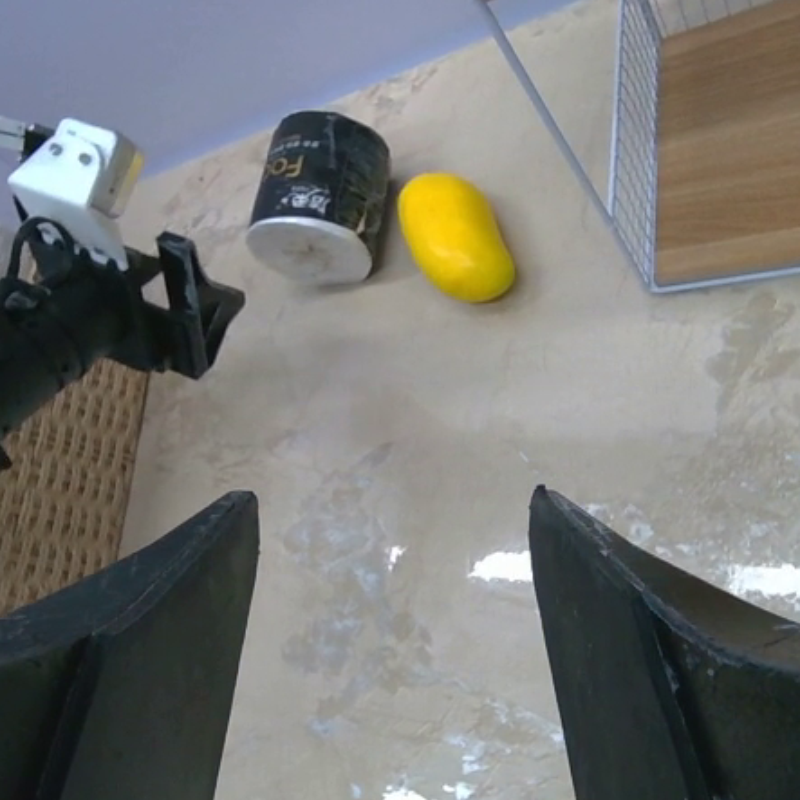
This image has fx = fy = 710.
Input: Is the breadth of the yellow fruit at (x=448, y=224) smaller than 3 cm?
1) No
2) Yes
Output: 1) No
